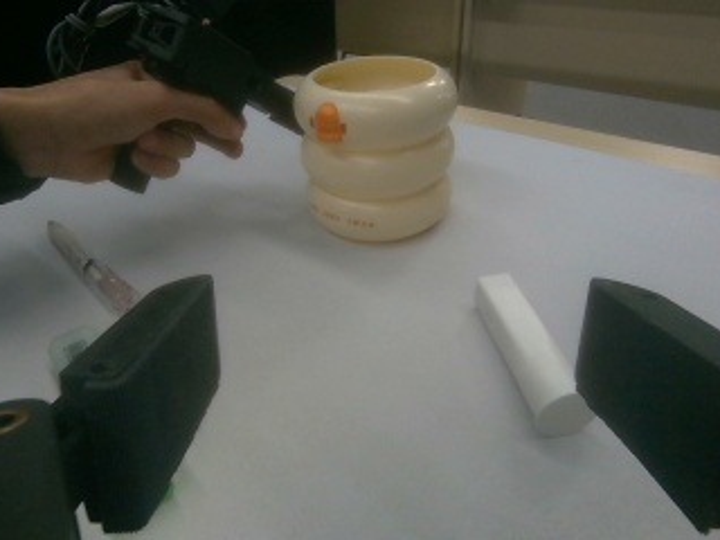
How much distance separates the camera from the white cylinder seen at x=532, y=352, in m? approximately 0.22 m
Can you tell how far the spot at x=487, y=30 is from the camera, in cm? approximately 157 cm
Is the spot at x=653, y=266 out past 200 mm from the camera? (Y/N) Y
